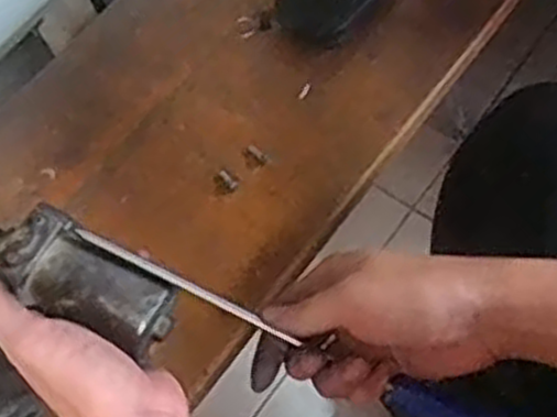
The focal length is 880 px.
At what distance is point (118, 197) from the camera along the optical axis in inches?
25.32

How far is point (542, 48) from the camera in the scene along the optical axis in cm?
105.9

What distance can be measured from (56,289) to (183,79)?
25.8 centimetres

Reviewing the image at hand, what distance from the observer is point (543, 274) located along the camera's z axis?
16.50 inches

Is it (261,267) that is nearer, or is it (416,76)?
(261,267)

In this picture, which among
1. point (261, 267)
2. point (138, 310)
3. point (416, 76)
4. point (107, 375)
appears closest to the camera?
point (107, 375)

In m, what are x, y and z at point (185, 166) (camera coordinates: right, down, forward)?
(-0.069, -0.031, 0.654)

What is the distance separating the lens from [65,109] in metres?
0.68

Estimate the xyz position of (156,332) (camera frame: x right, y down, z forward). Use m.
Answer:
(-0.066, 0.068, 0.484)

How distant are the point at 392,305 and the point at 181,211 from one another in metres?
0.25

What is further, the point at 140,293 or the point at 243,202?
the point at 243,202

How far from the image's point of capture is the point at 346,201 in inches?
24.89

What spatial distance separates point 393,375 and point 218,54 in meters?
0.32

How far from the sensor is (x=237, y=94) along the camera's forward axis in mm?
675

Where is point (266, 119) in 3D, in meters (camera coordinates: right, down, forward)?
(-0.009, -0.068, 0.663)

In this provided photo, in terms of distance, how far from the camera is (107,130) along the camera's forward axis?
66.9 cm

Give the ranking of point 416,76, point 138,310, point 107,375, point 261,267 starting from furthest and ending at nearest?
point 416,76, point 261,267, point 138,310, point 107,375

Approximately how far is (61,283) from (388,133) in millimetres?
287

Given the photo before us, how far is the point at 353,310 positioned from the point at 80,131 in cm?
32.1

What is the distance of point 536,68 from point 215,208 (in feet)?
1.96

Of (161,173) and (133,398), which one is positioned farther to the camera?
(161,173)

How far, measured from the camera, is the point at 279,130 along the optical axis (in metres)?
0.66

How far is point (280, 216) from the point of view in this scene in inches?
24.72
